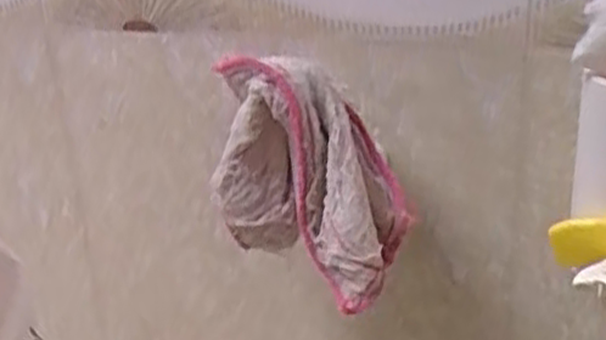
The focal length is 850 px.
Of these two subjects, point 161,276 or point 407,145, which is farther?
point 161,276

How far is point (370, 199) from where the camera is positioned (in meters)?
0.441

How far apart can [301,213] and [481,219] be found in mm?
112

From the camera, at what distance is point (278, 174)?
45.3 cm

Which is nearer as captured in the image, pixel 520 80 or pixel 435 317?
pixel 520 80

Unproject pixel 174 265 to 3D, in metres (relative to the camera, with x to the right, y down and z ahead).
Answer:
(-0.089, 0.067, 0.588)

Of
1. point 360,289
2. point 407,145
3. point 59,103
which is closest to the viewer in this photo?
point 360,289

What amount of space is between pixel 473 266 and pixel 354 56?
0.145 m

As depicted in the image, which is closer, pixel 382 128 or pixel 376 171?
pixel 376 171

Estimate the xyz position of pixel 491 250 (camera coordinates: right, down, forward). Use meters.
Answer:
(0.110, 0.047, 0.493)

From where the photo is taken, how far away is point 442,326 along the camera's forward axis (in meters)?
0.533

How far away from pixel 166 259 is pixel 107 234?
0.046m

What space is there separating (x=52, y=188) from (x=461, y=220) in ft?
0.943

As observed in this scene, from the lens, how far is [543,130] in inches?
18.07

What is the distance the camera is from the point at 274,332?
0.575 metres

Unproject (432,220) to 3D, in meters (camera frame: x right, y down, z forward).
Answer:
(0.076, 0.029, 0.493)

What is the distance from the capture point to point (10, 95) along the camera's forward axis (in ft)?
1.861

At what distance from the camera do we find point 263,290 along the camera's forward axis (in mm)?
564

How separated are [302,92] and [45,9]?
21.2 centimetres

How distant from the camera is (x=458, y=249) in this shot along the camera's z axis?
1.632ft

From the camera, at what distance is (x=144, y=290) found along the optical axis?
60.3 centimetres

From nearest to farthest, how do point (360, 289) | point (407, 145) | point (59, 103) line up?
point (360, 289) → point (407, 145) → point (59, 103)

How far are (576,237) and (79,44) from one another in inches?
12.62
